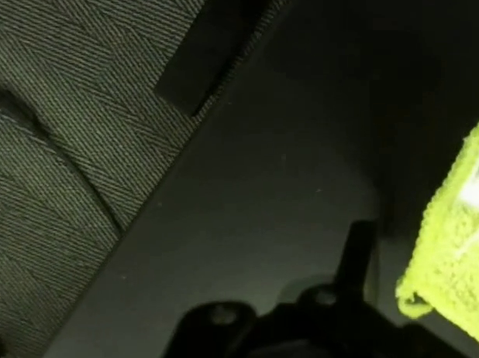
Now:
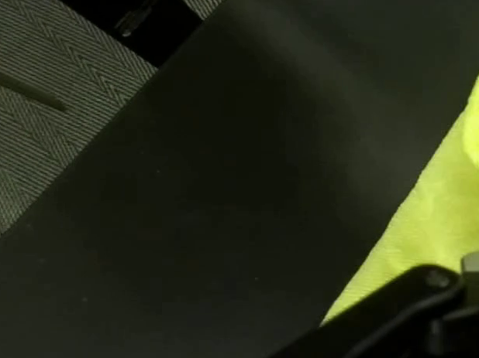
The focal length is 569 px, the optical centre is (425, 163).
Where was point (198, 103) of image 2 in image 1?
[361, 80]
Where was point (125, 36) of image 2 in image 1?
out of view
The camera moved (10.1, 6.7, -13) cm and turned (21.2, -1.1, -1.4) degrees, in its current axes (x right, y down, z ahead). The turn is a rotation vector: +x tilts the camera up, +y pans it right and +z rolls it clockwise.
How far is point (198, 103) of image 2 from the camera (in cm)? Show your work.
In image 1: (361, 80)
Lens distortion: small
With the camera's turn undone = (361, 80) rotated by (-21.2, 1.1, 1.4) degrees = (371, 292)
Shift in y = 292 - 103 = 189 px
Pixels from centre = 292 - 163 = 129 px
Depth = (focal length * move down - pixels from centre * move ahead) / shift = (569 * 6.7 - 129 * (-13)) / 189 = (3812.3 - (-1677)) / 189 = 5489.3 / 189 = 29.0 cm
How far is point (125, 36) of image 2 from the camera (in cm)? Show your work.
In image 1: out of view, so can't triangulate
Depth ~ 60.1 cm
